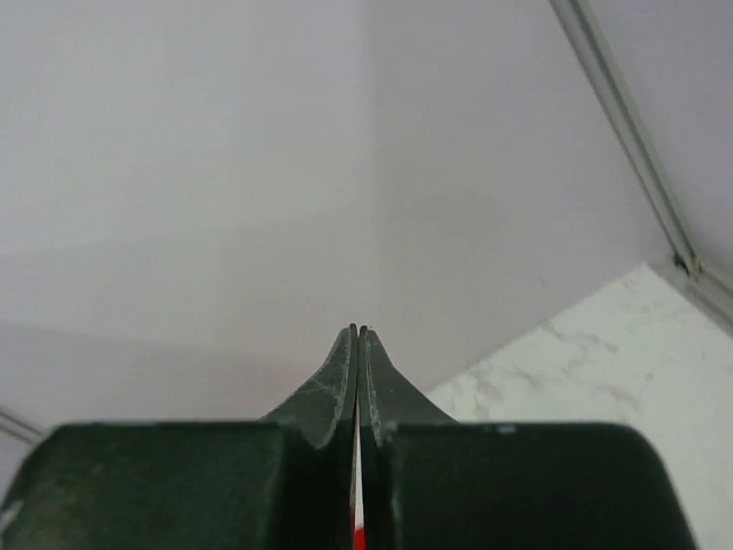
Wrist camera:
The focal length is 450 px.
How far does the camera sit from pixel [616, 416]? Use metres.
about 0.601 m
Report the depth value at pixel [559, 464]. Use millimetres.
about 32 mm
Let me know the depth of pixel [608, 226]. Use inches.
about 29.0 in
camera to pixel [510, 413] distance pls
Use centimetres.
about 71.3 cm
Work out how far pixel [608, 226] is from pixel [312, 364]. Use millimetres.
about 581 mm
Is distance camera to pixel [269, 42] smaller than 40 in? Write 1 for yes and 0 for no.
1
